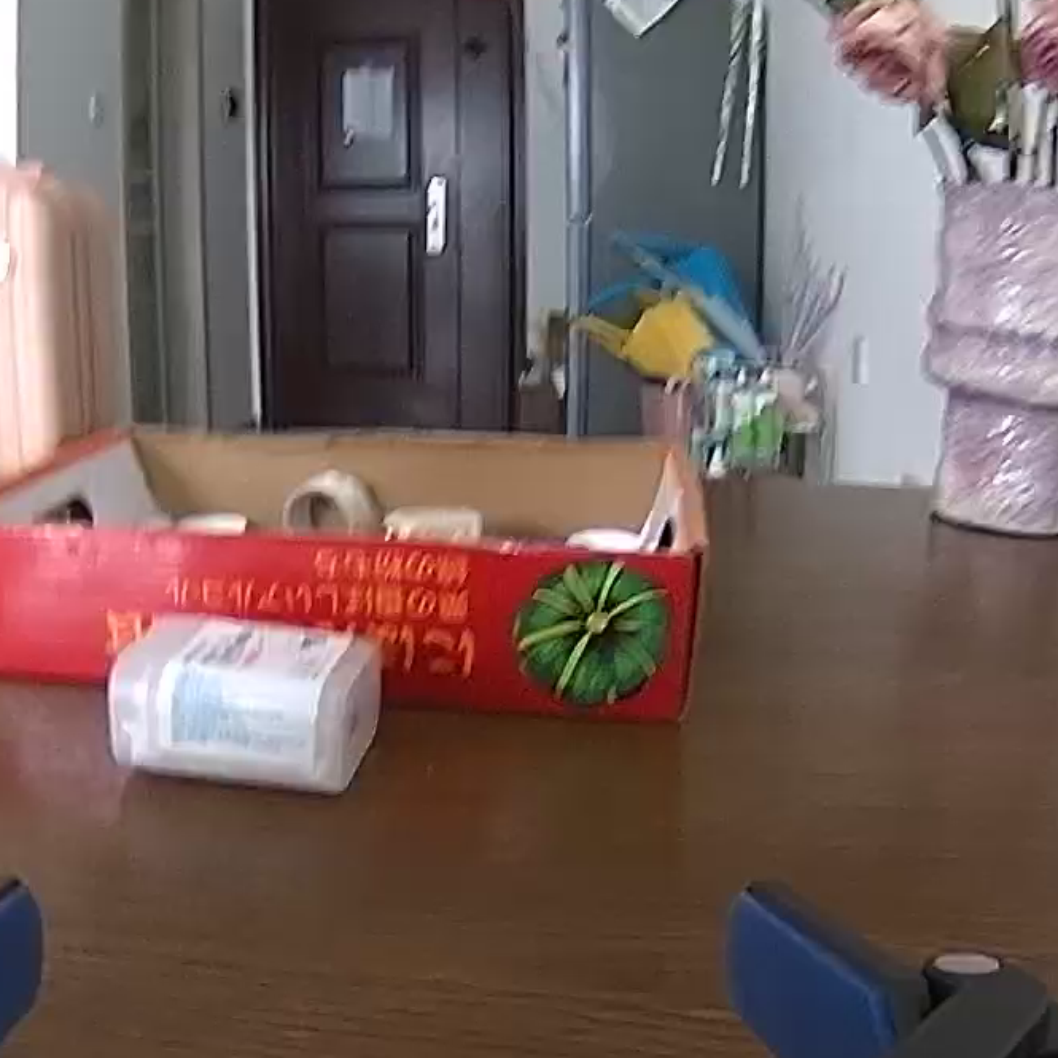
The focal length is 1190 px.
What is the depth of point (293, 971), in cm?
30.2
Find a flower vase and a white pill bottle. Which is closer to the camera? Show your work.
Flower vase: at (1014, 382), depth ≈ 69.1 cm
White pill bottle: at (247, 705), depth ≈ 38.8 cm
Depths: 38.8 < 69.1
Answer: white pill bottle
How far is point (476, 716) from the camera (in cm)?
45.9
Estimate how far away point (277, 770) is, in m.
0.390
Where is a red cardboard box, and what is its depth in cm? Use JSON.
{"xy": [320, 606], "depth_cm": 45.6}
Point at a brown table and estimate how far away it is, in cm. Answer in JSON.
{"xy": [544, 869], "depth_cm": 34.9}
